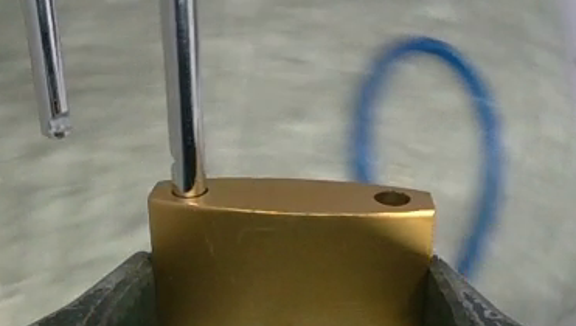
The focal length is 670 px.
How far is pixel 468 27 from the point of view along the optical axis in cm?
60.2

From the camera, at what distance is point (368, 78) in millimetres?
517

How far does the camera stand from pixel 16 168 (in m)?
0.354

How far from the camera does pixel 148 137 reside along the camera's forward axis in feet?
1.317

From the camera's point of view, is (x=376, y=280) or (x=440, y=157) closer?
(x=376, y=280)

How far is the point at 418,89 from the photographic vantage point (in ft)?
1.812

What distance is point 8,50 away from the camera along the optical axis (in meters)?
0.359

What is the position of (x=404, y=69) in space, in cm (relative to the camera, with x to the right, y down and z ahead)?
(9.5, -7.6, 54.4)

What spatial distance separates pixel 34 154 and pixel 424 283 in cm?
28.1

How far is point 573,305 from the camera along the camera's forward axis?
671 millimetres

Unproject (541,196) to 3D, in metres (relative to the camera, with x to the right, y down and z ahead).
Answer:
(0.252, 0.033, 0.651)

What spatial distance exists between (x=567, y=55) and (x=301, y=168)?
1.291 ft

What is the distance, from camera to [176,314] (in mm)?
136

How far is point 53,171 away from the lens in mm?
366

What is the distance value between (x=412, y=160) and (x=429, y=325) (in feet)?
1.384

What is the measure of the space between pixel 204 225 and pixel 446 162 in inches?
18.18

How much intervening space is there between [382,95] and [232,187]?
400mm

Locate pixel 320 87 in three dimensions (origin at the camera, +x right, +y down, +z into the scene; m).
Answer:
(0.024, -0.054, 0.487)

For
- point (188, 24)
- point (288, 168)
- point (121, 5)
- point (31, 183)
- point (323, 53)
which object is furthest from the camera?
point (323, 53)

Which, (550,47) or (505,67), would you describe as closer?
(505,67)

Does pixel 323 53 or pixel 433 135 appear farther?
pixel 433 135

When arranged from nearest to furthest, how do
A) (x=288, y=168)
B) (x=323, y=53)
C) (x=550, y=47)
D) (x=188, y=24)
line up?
(x=188, y=24)
(x=288, y=168)
(x=323, y=53)
(x=550, y=47)

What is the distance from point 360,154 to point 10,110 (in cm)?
24.8
